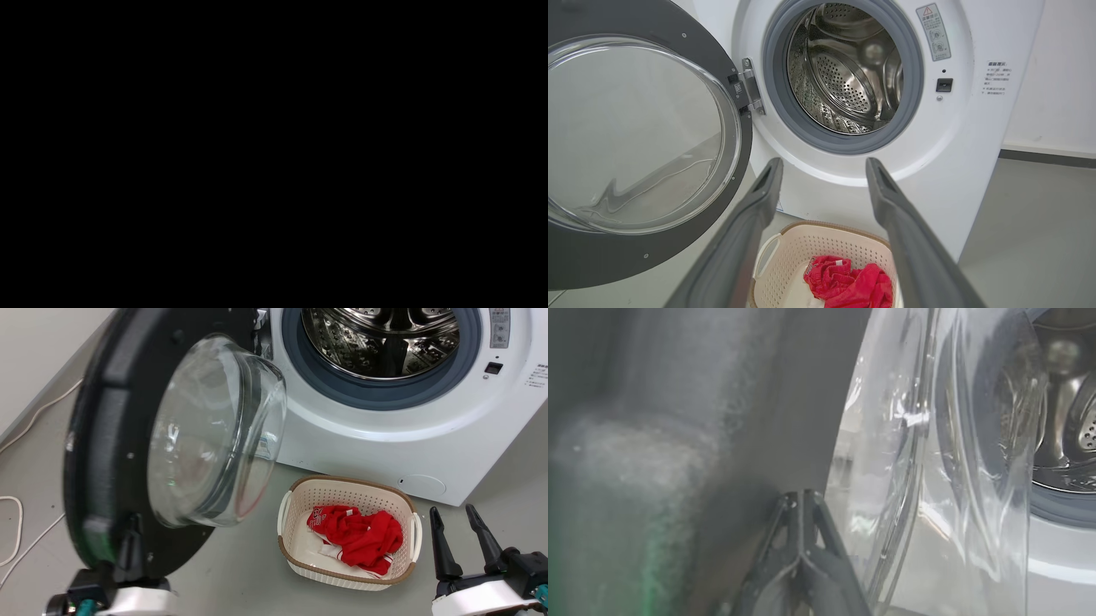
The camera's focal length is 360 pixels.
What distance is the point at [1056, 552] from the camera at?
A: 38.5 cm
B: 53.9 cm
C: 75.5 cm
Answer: B
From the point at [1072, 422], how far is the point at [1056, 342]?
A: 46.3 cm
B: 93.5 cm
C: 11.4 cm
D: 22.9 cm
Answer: C
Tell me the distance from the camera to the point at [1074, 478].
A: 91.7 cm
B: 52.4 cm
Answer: B
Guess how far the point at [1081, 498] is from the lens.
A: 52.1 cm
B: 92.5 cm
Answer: A
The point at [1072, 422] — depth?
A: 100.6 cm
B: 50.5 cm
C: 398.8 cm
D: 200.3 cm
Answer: B
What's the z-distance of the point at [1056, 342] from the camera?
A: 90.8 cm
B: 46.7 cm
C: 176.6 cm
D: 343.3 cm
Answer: B
